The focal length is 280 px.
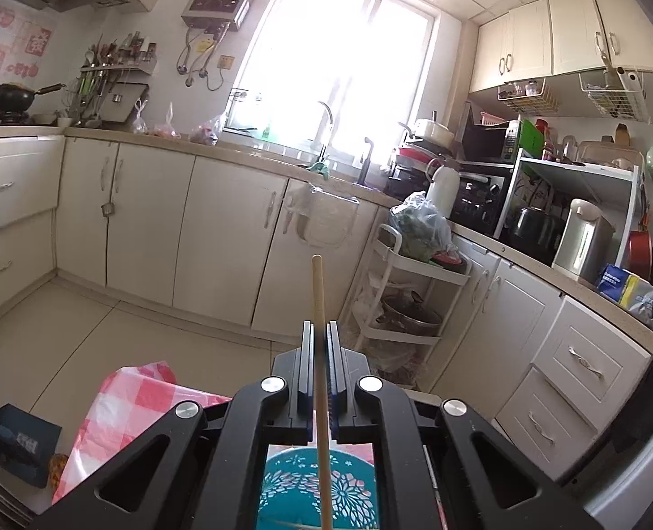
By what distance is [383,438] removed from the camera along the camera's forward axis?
0.195ft

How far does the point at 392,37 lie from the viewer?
133.7 centimetres

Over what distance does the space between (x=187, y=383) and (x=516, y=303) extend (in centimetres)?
116.8

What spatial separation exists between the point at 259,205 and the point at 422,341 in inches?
32.71

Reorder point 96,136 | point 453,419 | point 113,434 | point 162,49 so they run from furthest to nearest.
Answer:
1. point 162,49
2. point 96,136
3. point 113,434
4. point 453,419

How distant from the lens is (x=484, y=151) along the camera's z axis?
1266 millimetres

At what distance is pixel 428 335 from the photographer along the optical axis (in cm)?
102.2

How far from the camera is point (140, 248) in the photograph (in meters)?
0.976

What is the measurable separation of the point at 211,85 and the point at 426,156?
4.087ft

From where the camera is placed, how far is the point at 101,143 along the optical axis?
77.8 cm

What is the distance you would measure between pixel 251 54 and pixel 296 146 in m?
0.671

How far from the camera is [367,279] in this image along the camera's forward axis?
1075mm

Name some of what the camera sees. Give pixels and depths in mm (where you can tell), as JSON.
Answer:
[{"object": "teal cut-out basket", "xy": [313, 498]}, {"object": "wooden chopstick", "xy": [318, 292], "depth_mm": 142}, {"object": "cluttered counter", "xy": [586, 247]}, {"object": "white trolley", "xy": [407, 292], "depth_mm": 1139}]

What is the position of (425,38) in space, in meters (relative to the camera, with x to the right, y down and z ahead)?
(0.719, -1.589, 1.354)

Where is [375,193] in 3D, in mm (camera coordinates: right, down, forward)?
(195, -284, 1062)

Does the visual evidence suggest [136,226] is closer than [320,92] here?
Yes

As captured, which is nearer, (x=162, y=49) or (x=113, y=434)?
(x=113, y=434)

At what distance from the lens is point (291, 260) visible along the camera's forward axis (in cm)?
109.1
